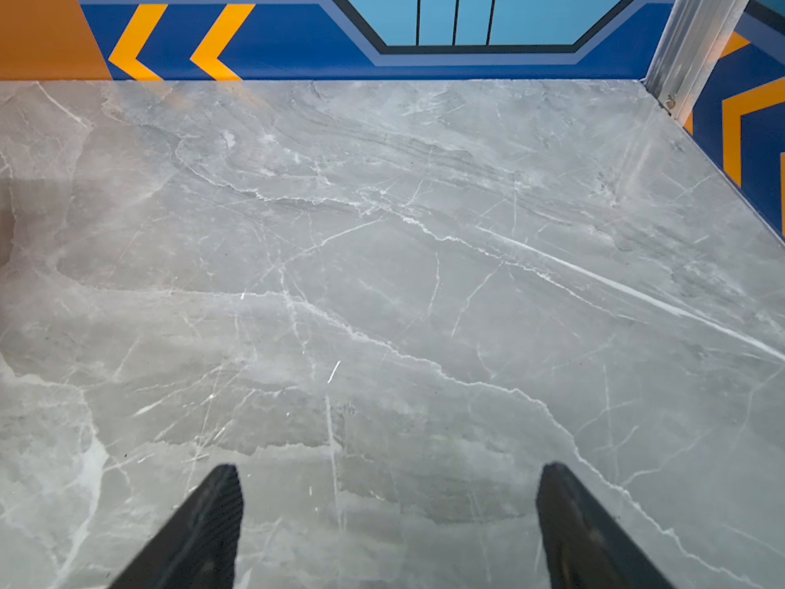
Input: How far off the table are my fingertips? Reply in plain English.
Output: I'd estimate 8.7 centimeters.
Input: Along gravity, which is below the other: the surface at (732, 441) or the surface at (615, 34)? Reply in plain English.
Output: The surface at (732, 441) is lower.
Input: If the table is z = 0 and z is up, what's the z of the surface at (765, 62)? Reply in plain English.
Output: It's 4.1 centimeters up.
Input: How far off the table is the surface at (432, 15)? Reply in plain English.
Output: It's 4.2 centimeters up.
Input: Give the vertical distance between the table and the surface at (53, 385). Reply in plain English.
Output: Its height is 0.0 centimeters.
